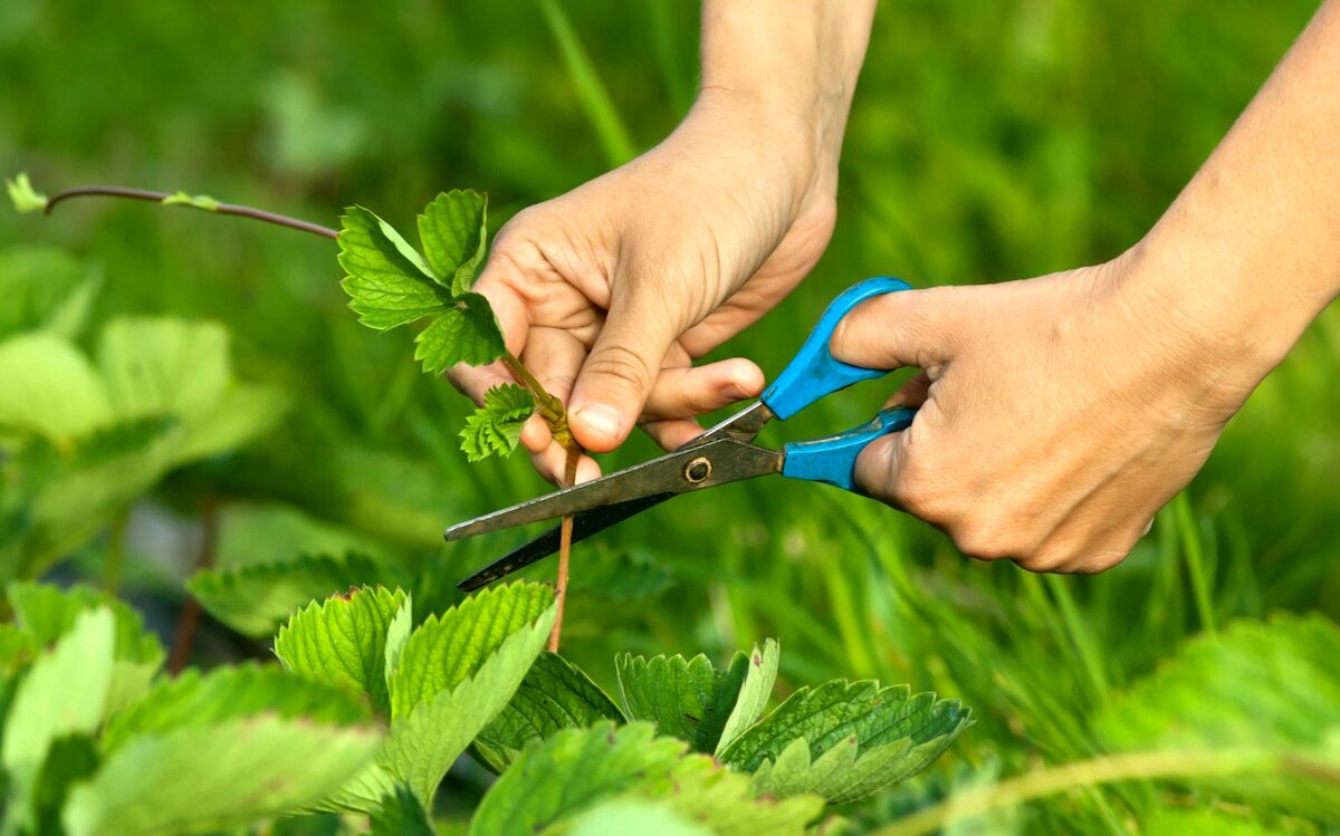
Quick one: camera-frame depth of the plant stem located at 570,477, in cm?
63.5
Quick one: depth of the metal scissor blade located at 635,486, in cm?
66.3
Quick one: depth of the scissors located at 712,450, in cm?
68.3
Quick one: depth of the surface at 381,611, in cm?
52.6
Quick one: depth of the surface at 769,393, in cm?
69.8
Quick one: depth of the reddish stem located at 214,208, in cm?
57.7
